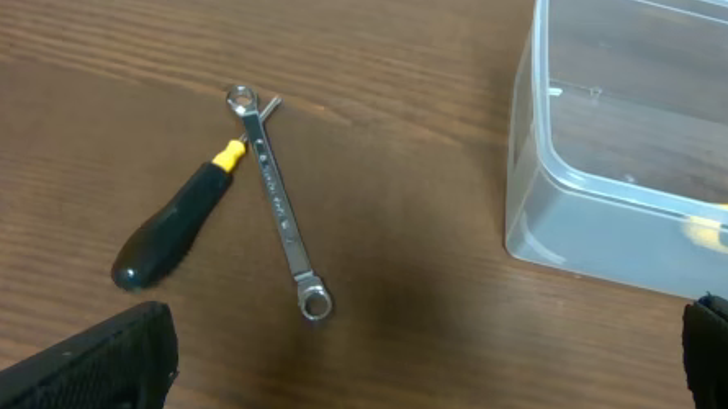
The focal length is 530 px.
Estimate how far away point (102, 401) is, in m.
0.08
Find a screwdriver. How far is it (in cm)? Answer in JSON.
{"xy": [154, 251], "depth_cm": 26.5}
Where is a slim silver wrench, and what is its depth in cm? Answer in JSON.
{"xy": [314, 296], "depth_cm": 27.5}
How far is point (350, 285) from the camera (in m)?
0.29
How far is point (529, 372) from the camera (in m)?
0.27
